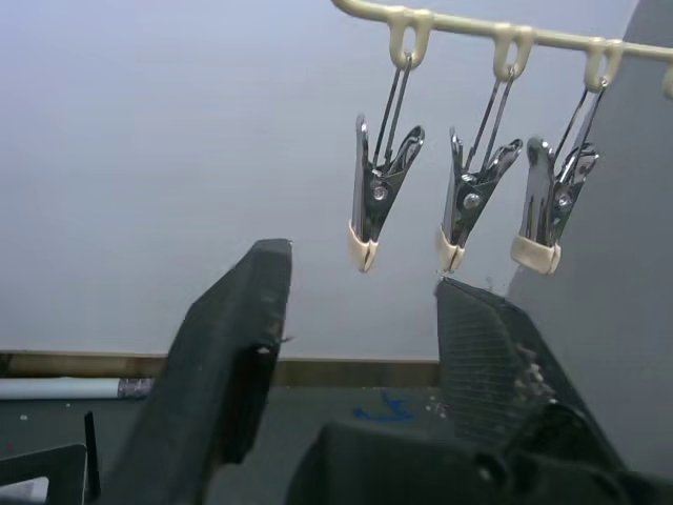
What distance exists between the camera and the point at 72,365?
825 millimetres

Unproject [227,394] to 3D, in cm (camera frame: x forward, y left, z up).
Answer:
(6.8, 1.8, -2.4)

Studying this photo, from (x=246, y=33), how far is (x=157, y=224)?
1.164 feet

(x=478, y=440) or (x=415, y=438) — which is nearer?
(x=415, y=438)

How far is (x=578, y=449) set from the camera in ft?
0.195

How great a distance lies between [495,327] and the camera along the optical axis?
0.251 ft

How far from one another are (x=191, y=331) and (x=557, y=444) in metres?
0.062

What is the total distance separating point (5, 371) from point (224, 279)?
0.991 metres

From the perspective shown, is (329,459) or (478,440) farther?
(478,440)

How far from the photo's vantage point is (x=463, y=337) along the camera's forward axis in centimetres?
8.7

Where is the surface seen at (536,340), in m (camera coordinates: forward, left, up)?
(0.075, -0.037, -0.016)

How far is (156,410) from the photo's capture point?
66mm

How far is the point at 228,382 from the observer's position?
69 mm

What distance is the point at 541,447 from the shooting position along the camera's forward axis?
61mm

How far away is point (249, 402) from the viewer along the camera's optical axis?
0.238ft

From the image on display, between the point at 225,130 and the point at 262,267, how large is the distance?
652 mm

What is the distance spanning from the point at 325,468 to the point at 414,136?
186 mm

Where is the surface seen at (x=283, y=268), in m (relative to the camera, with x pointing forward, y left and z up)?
(0.082, 0.010, -0.004)

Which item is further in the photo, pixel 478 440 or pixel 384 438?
pixel 478 440

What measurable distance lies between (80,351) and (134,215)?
33.2cm

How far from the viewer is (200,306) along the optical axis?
77mm
